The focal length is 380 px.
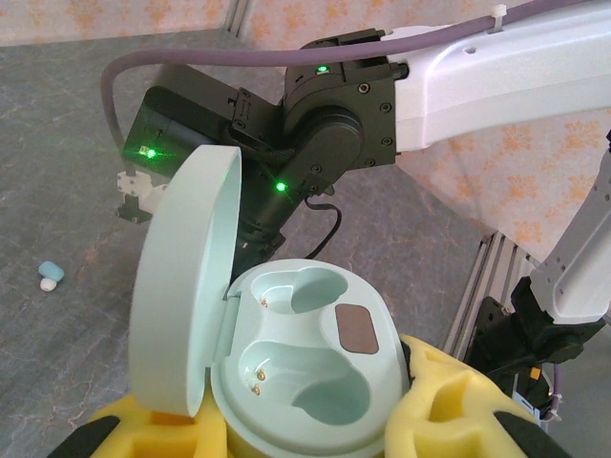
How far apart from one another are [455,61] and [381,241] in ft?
1.304

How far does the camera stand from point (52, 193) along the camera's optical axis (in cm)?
39.8

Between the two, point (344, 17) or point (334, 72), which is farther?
point (344, 17)

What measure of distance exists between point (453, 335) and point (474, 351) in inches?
1.32

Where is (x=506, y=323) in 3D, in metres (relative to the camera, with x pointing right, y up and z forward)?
(0.270, -0.124, 0.489)

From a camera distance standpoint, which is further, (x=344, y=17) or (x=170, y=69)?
(x=344, y=17)

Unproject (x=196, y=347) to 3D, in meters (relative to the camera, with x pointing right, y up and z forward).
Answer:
(-0.017, -0.019, 0.061)

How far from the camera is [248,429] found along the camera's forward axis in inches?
2.48

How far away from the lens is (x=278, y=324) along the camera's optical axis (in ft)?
0.272

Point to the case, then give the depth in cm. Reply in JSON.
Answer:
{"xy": [305, 373], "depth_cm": 7.8}

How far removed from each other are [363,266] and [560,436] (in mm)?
339

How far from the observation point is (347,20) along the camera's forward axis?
731 mm

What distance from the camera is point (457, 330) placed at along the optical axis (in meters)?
0.528

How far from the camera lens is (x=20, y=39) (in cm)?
52.7

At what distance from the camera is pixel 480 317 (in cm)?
55.9

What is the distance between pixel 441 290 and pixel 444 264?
2.34 inches

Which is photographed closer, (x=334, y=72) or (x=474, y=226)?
(x=334, y=72)

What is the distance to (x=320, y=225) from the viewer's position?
54.4 cm
